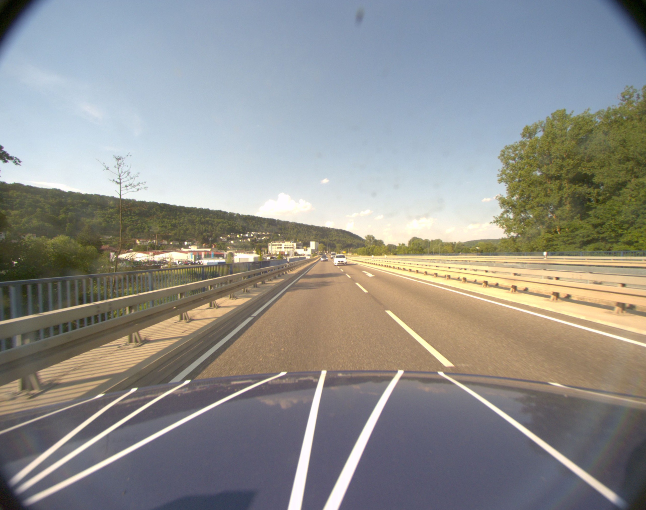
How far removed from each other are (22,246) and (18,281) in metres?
2.17

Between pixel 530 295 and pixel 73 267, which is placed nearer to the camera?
pixel 530 295

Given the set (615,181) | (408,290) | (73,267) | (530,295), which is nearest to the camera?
(530,295)

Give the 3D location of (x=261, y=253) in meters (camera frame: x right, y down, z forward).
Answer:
(-15.18, -1.04, 55.06)

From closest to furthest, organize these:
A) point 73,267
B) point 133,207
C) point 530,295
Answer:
point 530,295 < point 73,267 < point 133,207

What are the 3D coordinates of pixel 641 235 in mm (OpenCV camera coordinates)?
(44728, -3036, 31983)

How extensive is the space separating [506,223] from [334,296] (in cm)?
6817

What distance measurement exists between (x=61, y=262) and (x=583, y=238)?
206 ft

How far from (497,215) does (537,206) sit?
12453 millimetres

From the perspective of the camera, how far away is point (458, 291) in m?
8.69

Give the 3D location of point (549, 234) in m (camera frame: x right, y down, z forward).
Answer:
(46.11, -4.60, 46.47)

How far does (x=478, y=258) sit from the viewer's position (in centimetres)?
2502

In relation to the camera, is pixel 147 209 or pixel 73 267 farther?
pixel 147 209

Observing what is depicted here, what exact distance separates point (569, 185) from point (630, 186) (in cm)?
1167

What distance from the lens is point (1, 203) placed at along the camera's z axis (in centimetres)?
951

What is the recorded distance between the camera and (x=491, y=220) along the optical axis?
62.9 metres

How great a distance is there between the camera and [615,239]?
36.6 meters

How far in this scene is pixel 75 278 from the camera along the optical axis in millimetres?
12846

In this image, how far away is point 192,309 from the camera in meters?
5.13

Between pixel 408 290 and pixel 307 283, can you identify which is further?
pixel 307 283

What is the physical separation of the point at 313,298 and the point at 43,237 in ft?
136

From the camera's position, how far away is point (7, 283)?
10.4m

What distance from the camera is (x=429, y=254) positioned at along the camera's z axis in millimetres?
39791
